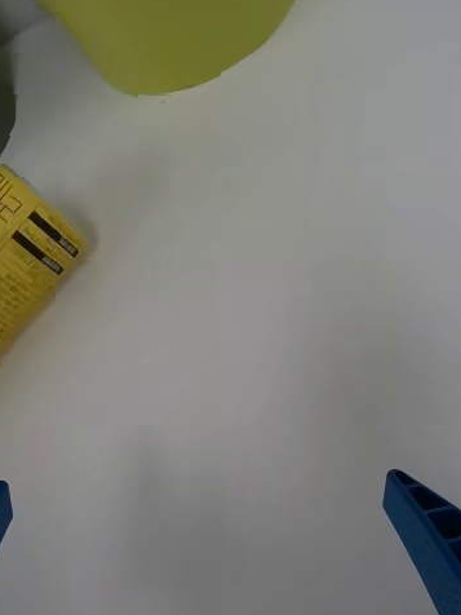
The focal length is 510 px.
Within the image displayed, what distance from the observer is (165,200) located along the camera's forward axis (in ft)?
0.983

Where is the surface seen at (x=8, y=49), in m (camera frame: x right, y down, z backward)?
(-0.194, -0.225, -0.443)

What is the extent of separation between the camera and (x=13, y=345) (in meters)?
0.293

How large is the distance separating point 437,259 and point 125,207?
17.8 cm

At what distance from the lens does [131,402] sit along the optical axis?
24.9 cm

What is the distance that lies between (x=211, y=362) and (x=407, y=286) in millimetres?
95

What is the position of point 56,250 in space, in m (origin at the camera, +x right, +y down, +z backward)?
(-0.093, -0.031, -0.268)

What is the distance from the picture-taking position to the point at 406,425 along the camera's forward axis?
0.202m

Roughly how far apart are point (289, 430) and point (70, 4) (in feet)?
0.852

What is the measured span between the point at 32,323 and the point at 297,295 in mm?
159

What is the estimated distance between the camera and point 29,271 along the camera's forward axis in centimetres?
26.2

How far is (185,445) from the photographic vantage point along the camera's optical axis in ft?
0.754

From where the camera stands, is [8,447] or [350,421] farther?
[8,447]

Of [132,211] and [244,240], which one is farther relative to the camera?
[132,211]

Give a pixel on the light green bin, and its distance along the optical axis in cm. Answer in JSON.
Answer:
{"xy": [162, 0], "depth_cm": 27.9}

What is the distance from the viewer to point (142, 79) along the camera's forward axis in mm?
334

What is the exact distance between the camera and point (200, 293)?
0.263 meters

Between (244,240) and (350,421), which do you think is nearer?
(350,421)
